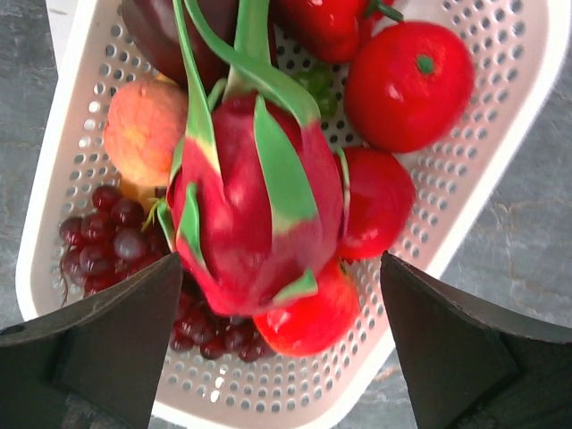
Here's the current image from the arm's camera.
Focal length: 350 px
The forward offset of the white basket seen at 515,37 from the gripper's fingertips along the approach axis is 0.11 m.
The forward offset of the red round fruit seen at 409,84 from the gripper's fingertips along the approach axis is 0.10 m.
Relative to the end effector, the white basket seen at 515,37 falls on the right.
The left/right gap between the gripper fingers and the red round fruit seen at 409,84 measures 0.07 m right.
